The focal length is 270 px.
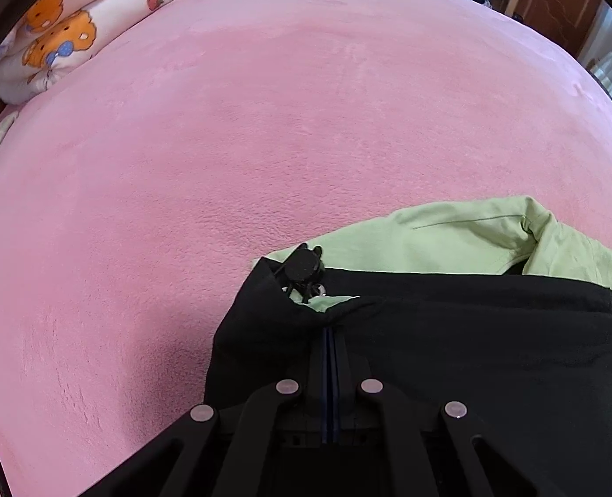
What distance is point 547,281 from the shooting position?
0.375ft

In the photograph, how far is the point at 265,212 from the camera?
0.152m

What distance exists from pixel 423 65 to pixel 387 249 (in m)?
0.241

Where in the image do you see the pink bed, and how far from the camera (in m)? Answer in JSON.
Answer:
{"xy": [232, 143], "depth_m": 0.178}

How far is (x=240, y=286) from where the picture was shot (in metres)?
0.134

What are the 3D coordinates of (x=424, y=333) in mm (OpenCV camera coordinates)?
(55, 39, 113)

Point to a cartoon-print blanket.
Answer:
(69, 34)

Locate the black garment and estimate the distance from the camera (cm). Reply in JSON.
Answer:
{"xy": [473, 354], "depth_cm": 10.7}

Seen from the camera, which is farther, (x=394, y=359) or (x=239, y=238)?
(x=239, y=238)

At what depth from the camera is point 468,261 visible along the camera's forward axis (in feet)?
0.444

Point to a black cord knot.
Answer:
(304,265)

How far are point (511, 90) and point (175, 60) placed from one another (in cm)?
42.6

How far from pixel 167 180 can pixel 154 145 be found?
1.91 inches

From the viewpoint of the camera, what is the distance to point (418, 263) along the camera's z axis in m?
0.136

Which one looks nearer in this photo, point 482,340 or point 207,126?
point 482,340

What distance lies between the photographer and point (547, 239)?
0.403ft

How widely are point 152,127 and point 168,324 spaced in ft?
0.578

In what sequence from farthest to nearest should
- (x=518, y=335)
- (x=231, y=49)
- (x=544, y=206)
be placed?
(x=231, y=49)
(x=544, y=206)
(x=518, y=335)

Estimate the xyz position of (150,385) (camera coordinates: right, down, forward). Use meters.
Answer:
(-0.086, 0.073, 0.115)

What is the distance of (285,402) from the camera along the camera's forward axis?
7.0cm

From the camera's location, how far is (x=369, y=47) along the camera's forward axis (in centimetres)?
24.5
